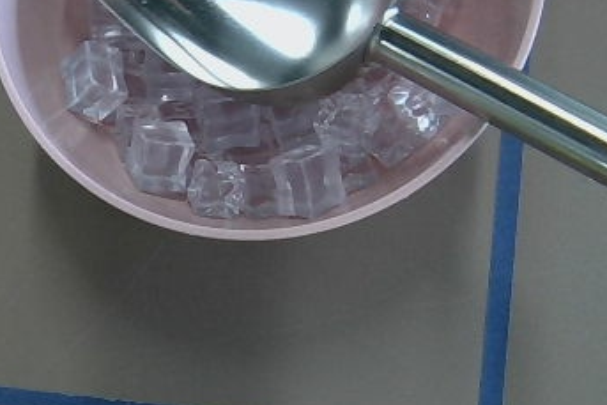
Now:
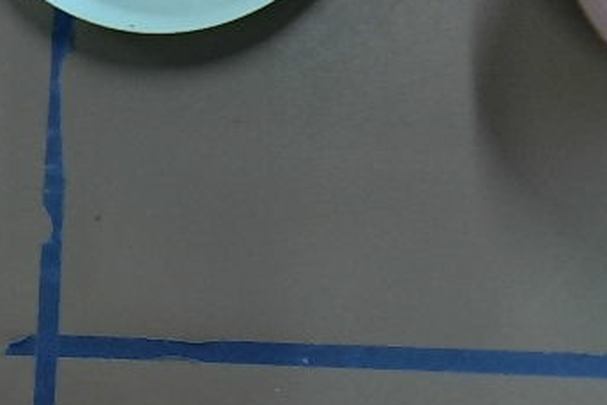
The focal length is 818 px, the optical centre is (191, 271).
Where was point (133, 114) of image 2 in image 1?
out of view
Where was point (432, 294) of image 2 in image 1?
out of view
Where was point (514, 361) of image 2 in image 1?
[43, 401]
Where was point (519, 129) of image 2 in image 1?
[68, 198]
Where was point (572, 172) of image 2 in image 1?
[108, 239]
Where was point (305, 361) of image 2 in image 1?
out of view
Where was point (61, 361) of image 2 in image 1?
out of view
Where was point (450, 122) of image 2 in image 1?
[12, 187]
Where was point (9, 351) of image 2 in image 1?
out of view
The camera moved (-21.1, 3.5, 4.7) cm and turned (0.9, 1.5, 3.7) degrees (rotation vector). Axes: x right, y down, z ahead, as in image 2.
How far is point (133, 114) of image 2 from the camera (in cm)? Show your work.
Same point in image 1: out of view, so can't triangulate
Depth by eye ≈ 36.7 cm
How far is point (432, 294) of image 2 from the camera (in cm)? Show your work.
Same point in image 1: out of view, so can't triangulate
Depth by eye ≈ 34.8 cm
